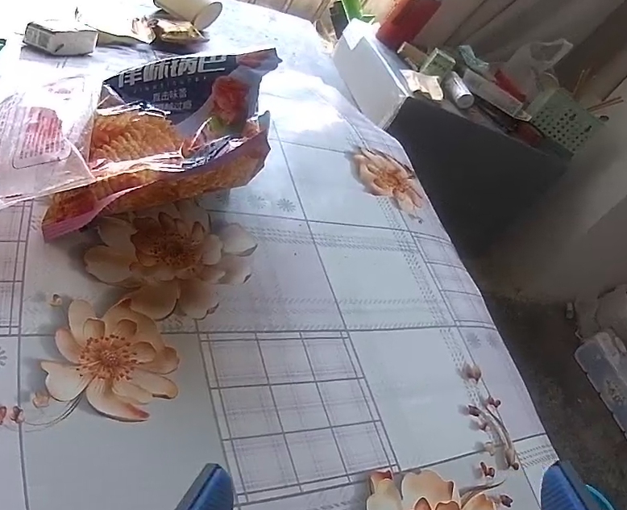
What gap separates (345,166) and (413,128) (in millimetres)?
526

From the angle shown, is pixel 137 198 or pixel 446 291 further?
pixel 446 291

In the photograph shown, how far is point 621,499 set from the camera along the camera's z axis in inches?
39.10

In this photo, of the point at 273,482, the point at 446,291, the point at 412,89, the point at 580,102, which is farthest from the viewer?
the point at 580,102

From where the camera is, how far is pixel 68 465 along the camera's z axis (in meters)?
0.187

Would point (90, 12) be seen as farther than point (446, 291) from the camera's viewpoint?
Yes

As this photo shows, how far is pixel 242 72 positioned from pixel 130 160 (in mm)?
91

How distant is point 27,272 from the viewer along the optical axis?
0.794 feet

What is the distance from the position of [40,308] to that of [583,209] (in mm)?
1312

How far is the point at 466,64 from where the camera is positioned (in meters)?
1.030

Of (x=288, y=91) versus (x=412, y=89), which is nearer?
(x=288, y=91)

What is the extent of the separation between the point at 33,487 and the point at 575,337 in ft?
5.062

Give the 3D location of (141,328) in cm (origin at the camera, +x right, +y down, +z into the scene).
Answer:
(-9.3, 3.6, 25.2)

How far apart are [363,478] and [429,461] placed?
0.049m

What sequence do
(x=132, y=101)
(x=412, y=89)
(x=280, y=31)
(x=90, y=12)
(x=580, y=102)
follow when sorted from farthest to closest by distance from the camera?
(x=580, y=102)
(x=412, y=89)
(x=280, y=31)
(x=90, y=12)
(x=132, y=101)

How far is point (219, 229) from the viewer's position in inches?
12.86

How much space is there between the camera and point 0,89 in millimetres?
333

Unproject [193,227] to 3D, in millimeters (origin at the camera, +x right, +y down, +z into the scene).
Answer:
(-78, -19, 318)

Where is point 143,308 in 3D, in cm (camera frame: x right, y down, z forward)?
(-9.4, 2.6, 26.1)

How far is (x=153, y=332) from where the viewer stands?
0.254m

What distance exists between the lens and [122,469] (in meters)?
0.197

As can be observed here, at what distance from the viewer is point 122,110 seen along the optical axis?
1.006 feet

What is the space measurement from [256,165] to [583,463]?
1167 millimetres
